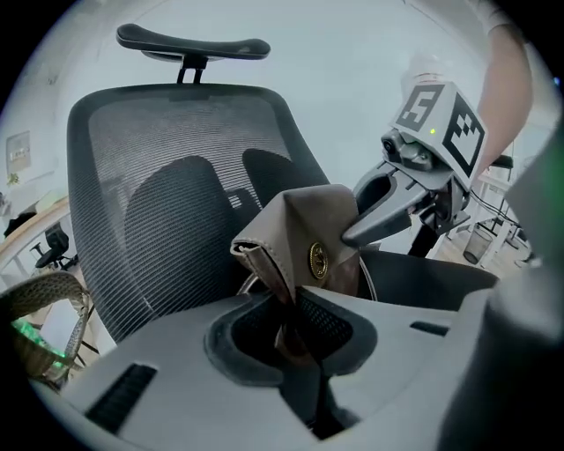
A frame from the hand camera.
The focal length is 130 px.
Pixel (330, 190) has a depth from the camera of 0.142 m.
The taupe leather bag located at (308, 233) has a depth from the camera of 0.134 m.
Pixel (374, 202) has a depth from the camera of 0.158 m.
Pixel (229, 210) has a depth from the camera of 0.162 m.
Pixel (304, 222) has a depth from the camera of 0.133 m.
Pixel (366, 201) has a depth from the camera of 0.163 m.
